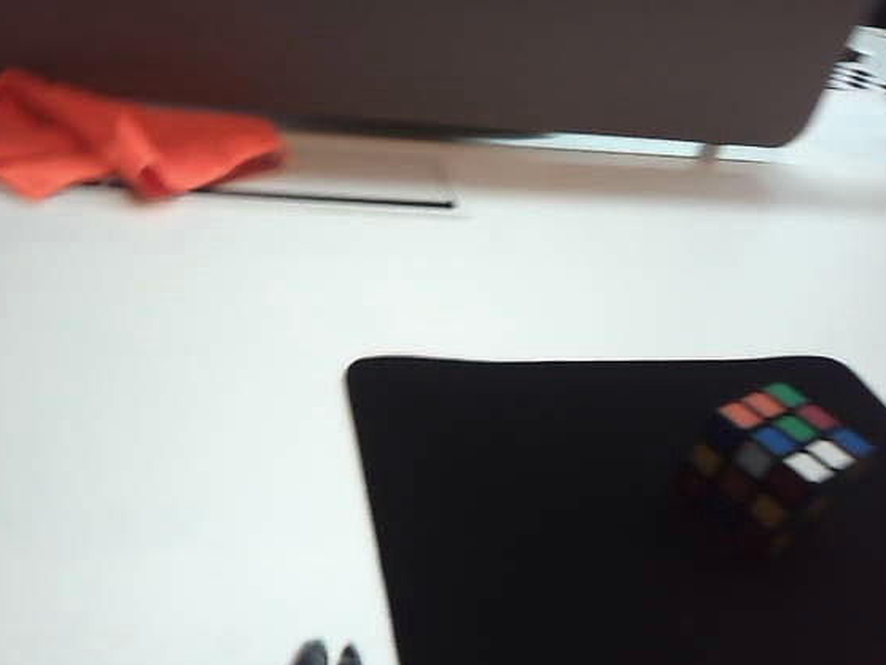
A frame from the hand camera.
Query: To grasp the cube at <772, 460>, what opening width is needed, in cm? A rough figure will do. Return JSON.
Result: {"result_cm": 7}
